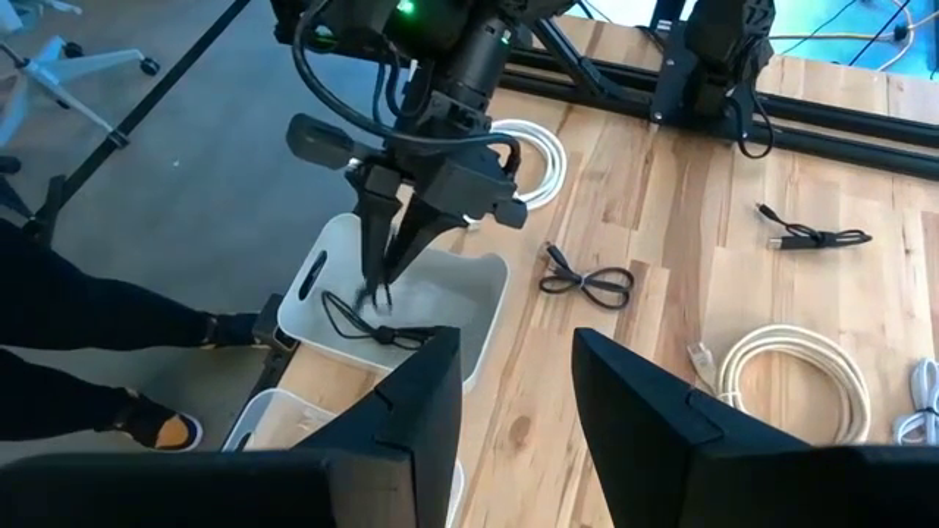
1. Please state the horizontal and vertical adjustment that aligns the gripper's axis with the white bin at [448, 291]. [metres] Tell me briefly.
Shift 0.045m to the left and 0.159m down.
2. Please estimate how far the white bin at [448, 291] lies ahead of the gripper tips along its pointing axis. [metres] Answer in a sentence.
Moving straight along its axis, the tool tip reaches the level of the white bin at [448, 291] after 0.393m.
